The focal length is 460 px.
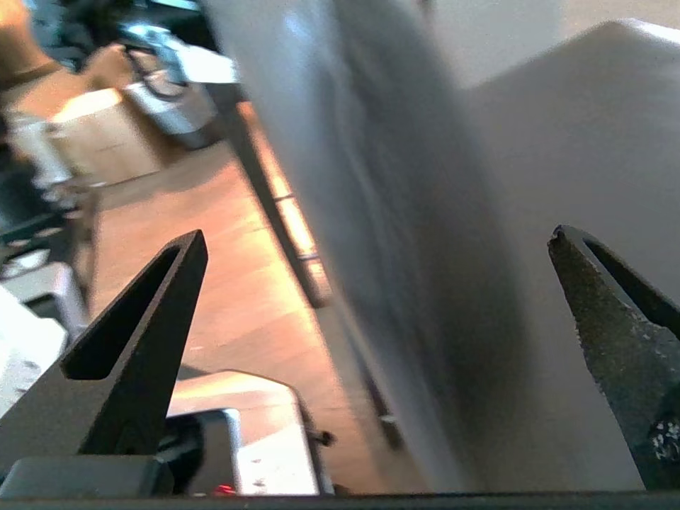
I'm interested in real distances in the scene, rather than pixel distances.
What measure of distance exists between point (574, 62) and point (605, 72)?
0.039m

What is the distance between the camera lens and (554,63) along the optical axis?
456mm

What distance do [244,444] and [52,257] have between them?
32.8 centimetres

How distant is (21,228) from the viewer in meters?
0.550

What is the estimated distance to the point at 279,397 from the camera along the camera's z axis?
63.8 cm

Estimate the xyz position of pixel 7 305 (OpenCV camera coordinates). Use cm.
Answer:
(-28.3, 4.3, 38.8)

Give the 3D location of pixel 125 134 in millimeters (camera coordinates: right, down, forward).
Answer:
(-735, -411, 1569)

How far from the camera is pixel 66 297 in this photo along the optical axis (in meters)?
0.475

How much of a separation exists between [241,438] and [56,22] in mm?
513

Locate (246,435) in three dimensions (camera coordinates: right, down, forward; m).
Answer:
(-0.123, 0.239, 0.601)

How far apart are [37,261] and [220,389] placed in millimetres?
292

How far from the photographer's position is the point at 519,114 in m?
0.410

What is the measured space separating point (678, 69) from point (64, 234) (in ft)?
2.176

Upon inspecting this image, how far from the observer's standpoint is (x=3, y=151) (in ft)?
1.728

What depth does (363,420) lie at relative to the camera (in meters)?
0.849

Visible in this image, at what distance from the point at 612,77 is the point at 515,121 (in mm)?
95

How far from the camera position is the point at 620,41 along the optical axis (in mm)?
442

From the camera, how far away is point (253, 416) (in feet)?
2.033
